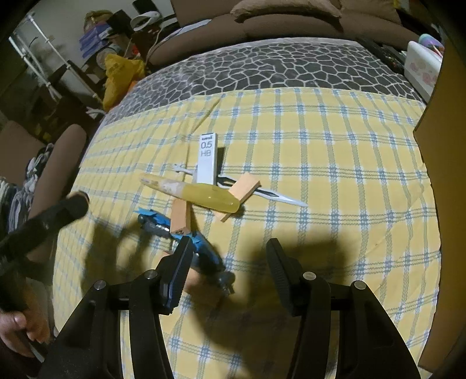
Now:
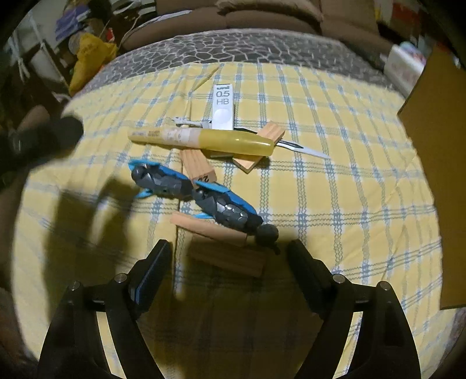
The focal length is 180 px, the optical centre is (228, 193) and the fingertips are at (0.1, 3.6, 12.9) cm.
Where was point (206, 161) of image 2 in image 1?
[188, 212]
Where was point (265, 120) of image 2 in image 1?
[249, 164]
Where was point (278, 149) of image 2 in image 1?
[253, 199]
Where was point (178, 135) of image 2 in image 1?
[169, 188]
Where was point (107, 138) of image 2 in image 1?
[127, 177]
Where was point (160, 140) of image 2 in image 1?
[159, 189]
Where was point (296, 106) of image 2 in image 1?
[285, 143]
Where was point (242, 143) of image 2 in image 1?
[212, 201]
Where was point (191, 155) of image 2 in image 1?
[179, 206]
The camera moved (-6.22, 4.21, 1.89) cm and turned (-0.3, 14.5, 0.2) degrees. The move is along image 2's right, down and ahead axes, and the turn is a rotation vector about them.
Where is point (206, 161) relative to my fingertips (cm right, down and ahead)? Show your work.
Same point in image 1: (188, 212)
Lens distortion: small
Corrected for the turn = (188, 212) rotated by (0.3, -14.5, -0.2) degrees = (136, 213)
Parallax in x = 136 - 206 = -70 px
Pixels from centre = 136 - 228 = -92 px
Depth = (focal length * move right - pixels from centre * move ahead) / parallax = (180 * (-6.22) - (-92) * 1.89) / (-70) = (-1119.6 - (-173.88)) / (-70) = -945.72 / (-70) = 13.5 cm
Right of the camera = (x - centre x) * depth / focal length = (206 - 228) * 13.5 / 180 = -1.6 cm
Down from the camera = (y - centre y) * depth / focal length = (161 - 193) * 13.5 / 180 = -2.4 cm
From the fingertips = (right, down, depth) - fingertips = (-1.6, -2.4, 13.5) - (0.1, 3.6, 12.9) = (-1.7, -6.0, 0.6) cm
Is that point where the fingertips would close? no
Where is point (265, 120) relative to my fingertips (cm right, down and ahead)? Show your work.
Same point in image 1: (249, 164)
Lens distortion: small
Corrected for the turn = (249, 164) rotated by (0.3, -14.5, -0.2) degrees = (203, 163)
Parallax in x = 203 - 265 = -62 px
Pixels from centre = 203 - 228 = -25 px
Depth = (focal length * move right - pixels from centre * move ahead) / parallax = (180 * (-6.22) - (-25) * 1.89) / (-62) = (-1119.6 - (-47.25)) / (-62) = -1072.35 / (-62) = 17.3 cm
Right of the camera ≈ 3.8 cm
Down from the camera ≈ -7.6 cm
From the fingertips = (right, down, depth) - fingertips = (3.8, -7.6, 17.3) - (0.1, 3.6, 12.9) = (3.7, -11.2, 4.4) cm
Is that point where the fingertips would close? no
